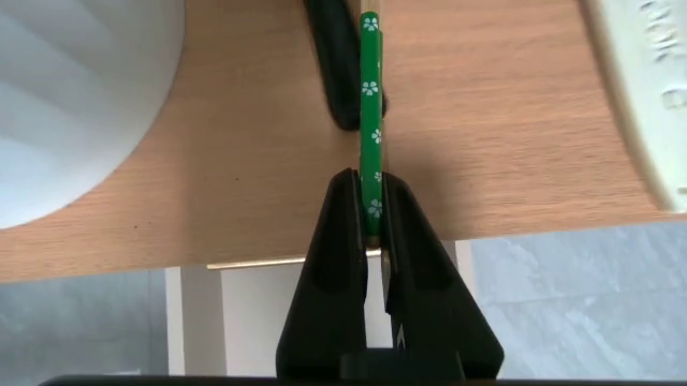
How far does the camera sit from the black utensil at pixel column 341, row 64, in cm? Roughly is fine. Estimated at 16 centimetres.
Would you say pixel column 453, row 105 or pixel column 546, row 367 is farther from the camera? The more distant is pixel column 546, row 367.
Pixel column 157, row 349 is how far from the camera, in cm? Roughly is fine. Depth: 87 centimetres.
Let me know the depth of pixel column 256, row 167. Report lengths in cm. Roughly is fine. Roughly 15 centimetres.
